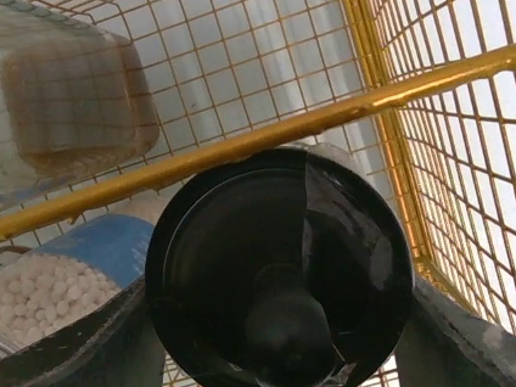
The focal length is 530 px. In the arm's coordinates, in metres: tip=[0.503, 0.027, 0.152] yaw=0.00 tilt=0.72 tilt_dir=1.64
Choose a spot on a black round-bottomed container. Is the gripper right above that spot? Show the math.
Black round-bottomed container: pixel (280, 278)
Where the gripper would land: (281, 277)
Error right in the image ≈ 0.002 m
Error up in the image ≈ 0.010 m
Image right, in the arm's axes = (cos(yaw), sin(yaw)) = (cos(0.00), sin(0.00)) = (1.000, 0.000)
Image up, in the arm's axes = (-sin(yaw), cos(yaw)) = (0.000, 1.000)
Move = error right * image right + error up * image up = 0.002 * (1.000, 0.000) + 0.010 * (0.000, 1.000) = (0.002, 0.010) m
Goal = tip + move = (0.503, 0.027) + (0.002, 0.010) = (0.505, 0.037) m
Length of the move = sqrt(0.002^2 + 0.010^2) = 0.010 m
Lined up (within 0.02 m)? 0.010 < 0.02, so yes
